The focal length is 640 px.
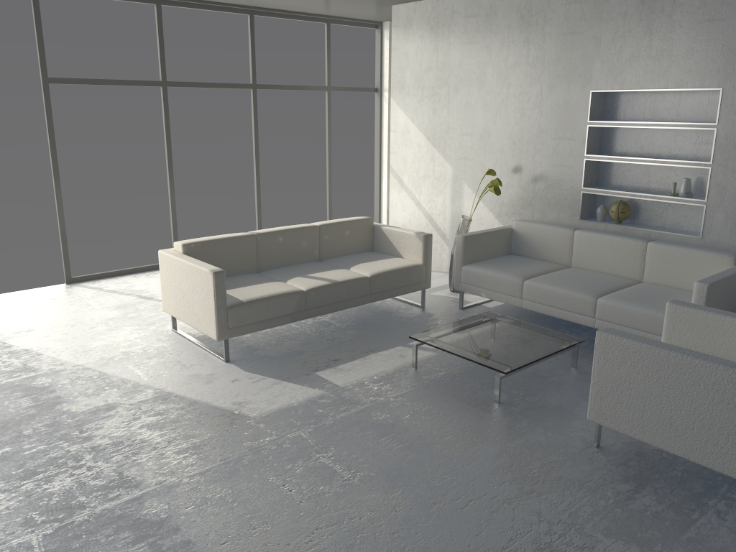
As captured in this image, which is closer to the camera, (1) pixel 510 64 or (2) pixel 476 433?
(2) pixel 476 433

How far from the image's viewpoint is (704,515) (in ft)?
8.18

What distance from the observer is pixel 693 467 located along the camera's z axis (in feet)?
9.28

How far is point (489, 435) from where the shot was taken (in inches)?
122

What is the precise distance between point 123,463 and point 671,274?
3569 mm

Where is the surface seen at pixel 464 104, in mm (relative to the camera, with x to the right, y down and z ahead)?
(866, -1535, 5707)

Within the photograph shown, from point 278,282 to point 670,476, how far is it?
2648 millimetres

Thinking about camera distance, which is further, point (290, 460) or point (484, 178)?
point (484, 178)

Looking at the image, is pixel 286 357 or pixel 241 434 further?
pixel 286 357

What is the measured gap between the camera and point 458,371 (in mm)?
3853

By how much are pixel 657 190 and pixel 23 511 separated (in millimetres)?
4443

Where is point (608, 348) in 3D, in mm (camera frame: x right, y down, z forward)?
(1048, 315, 2778)

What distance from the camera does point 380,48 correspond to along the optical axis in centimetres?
742

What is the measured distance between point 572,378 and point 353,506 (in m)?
1.78

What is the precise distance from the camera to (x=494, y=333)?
3.95m

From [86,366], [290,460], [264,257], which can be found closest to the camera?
[290,460]

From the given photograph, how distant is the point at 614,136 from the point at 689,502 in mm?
3142

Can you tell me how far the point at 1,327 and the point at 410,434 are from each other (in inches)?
127

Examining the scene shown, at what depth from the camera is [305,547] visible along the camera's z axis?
230 centimetres

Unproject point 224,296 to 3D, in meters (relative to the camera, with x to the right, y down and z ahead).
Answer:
(-0.87, 0.12, 3.85)

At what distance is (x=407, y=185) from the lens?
253 inches

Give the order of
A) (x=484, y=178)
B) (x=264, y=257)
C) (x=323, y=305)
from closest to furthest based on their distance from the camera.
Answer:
1. (x=323, y=305)
2. (x=264, y=257)
3. (x=484, y=178)

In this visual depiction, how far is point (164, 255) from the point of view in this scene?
4274mm
